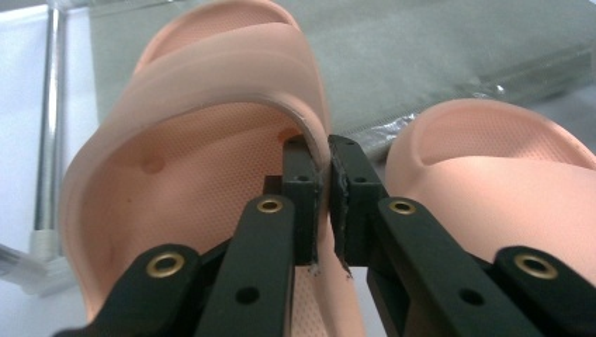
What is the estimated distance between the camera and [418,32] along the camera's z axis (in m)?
0.25

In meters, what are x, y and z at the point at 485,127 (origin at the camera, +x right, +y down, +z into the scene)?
(0.095, -0.021, 0.154)

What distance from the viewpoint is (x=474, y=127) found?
0.505 ft

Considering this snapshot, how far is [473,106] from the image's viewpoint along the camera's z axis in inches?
5.96

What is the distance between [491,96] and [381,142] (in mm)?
94

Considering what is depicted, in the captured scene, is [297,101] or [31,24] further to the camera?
[31,24]

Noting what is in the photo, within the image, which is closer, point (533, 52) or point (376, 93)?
point (376, 93)

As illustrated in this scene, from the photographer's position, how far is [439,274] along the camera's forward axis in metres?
0.06

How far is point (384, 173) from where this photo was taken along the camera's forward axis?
0.576ft

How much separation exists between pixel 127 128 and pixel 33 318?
0.11 m

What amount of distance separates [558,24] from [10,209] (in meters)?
0.41

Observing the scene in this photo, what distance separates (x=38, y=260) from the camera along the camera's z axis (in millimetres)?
132

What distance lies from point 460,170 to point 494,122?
0.06 metres

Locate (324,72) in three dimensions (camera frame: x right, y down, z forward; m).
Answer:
(0.019, -0.071, 0.224)

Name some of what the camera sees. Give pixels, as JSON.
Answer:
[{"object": "pink slide", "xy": [204, 141]}]

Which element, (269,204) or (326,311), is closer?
(269,204)

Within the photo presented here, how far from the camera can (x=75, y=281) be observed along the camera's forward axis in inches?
5.63

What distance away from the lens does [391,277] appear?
7.3 centimetres
